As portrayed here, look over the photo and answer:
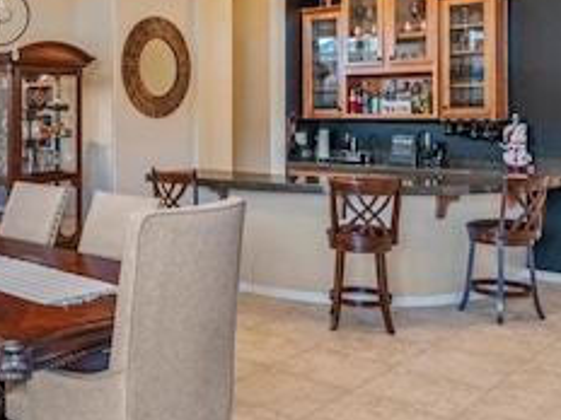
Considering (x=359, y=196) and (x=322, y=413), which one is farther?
(x=359, y=196)

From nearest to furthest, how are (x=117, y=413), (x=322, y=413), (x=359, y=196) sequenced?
(x=117, y=413), (x=322, y=413), (x=359, y=196)

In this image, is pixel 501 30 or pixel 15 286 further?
pixel 501 30

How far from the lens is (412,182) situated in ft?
17.6

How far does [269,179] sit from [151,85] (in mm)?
1695

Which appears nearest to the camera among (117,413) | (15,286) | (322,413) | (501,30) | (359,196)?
(117,413)

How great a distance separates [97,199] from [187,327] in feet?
4.63

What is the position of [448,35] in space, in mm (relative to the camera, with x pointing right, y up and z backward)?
(1234, 1357, -6238)

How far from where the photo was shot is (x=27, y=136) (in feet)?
18.0

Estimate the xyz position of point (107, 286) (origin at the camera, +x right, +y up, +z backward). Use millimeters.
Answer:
(-587, -257, -2550)

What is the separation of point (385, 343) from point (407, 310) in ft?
2.59

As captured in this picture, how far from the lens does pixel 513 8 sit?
6239 millimetres

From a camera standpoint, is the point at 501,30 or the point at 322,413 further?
the point at 501,30

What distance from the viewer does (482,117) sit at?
6.18 metres

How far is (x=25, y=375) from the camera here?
6.40 ft

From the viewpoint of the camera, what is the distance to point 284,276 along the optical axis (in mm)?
5417

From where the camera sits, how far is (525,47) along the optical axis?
6223mm

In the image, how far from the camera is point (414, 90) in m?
6.48

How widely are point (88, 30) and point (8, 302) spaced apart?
4.29 m

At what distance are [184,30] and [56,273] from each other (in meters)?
4.49

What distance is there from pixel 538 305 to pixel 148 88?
334 cm

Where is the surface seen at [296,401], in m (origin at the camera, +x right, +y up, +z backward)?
(0.04, -0.85, -3.56)

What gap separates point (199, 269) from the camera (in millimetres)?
2166
